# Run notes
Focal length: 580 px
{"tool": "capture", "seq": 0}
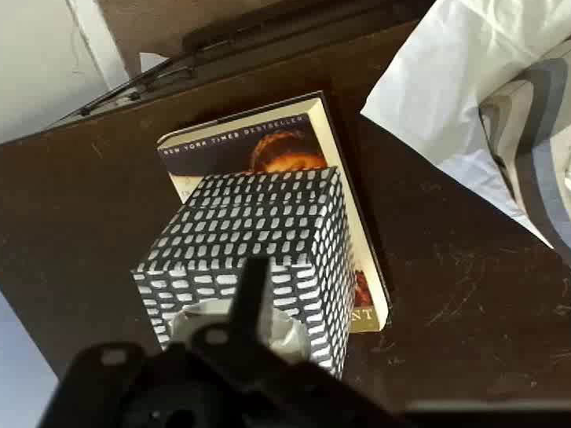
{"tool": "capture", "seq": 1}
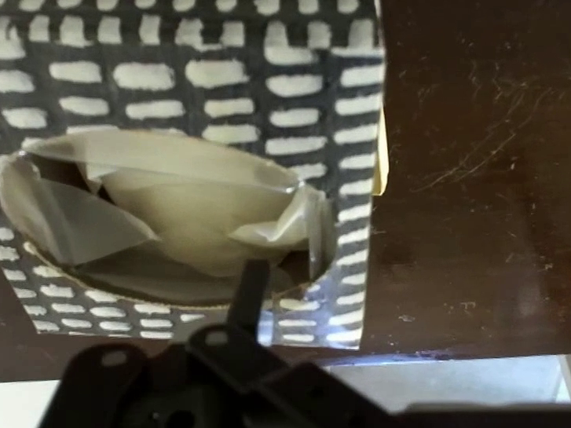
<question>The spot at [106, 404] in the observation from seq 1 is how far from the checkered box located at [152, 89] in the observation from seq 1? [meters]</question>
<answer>0.063</answer>
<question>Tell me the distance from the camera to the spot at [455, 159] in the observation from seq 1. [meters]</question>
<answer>0.350</answer>
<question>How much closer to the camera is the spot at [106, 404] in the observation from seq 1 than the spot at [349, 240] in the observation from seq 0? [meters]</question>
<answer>0.336</answer>
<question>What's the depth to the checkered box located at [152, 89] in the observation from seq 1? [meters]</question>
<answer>0.123</answer>
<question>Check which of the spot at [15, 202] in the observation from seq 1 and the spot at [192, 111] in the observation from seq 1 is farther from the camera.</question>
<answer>spot at [15, 202] in the observation from seq 1</answer>
